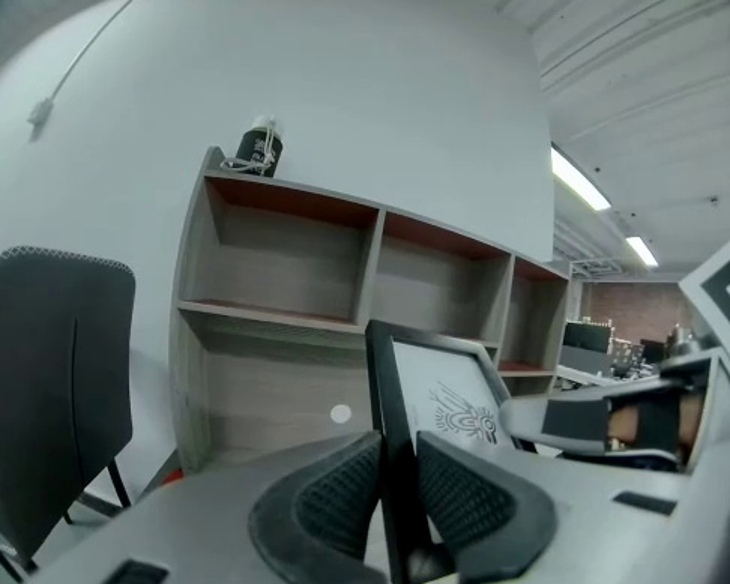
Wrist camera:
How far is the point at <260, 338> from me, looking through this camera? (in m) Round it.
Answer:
0.45 m
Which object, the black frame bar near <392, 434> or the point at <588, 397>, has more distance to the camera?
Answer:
The black frame bar near <392, 434>
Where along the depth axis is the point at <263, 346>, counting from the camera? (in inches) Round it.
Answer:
18 in
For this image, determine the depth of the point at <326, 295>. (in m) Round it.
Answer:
0.48 m
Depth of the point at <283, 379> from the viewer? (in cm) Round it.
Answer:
46 cm
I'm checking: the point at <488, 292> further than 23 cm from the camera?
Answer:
Yes
